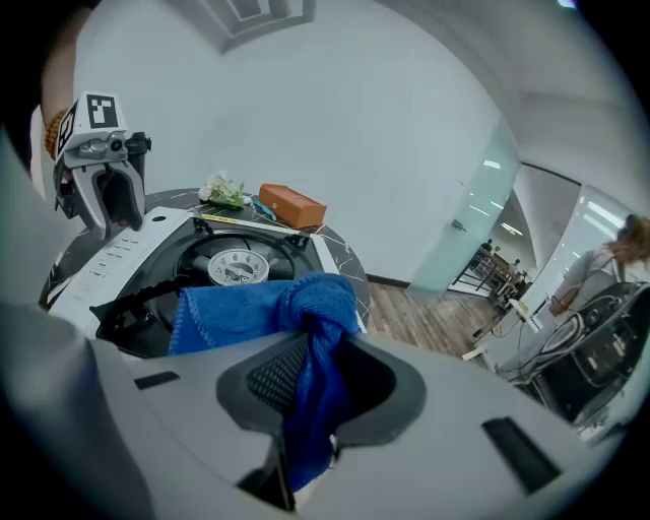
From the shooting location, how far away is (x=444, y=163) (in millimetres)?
1027

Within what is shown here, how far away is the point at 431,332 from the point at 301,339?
1.851 m

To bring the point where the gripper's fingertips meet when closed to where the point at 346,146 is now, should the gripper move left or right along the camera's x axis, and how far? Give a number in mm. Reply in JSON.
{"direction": "right", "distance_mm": 161}

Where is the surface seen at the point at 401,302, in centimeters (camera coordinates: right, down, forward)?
(88.3, 51.7, 161.6)

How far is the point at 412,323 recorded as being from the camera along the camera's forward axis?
1.378m

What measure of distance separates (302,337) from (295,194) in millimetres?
598

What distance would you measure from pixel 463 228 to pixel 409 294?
1.028 m

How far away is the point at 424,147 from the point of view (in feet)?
3.138

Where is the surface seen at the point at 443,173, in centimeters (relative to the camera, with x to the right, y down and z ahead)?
(107.1, -76.2, 107.7)

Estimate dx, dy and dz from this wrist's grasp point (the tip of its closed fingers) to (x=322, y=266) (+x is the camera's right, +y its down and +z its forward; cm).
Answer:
(0.4, -4.0, 10.5)

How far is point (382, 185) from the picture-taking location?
1.114 metres

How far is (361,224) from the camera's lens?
4.238ft

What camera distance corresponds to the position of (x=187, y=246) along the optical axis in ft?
0.491

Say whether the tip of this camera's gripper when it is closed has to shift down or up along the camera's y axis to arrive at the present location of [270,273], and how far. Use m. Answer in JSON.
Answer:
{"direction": "up", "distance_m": 0.034}

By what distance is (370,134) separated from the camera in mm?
894

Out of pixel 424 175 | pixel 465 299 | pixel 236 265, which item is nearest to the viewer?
pixel 236 265

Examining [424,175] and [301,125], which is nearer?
[301,125]

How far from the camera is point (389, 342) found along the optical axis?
7.9 cm

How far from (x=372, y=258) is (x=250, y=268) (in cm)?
145.3

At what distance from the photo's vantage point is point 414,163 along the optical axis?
1.025m

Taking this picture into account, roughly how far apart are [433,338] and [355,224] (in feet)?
4.591

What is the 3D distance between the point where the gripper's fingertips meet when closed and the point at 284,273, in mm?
85

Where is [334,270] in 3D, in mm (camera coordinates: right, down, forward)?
(14, 19, 220)

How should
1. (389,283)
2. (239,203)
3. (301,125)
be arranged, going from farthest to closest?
(389,283)
(301,125)
(239,203)

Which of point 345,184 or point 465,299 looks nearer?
point 345,184

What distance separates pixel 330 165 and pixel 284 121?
1.411 ft
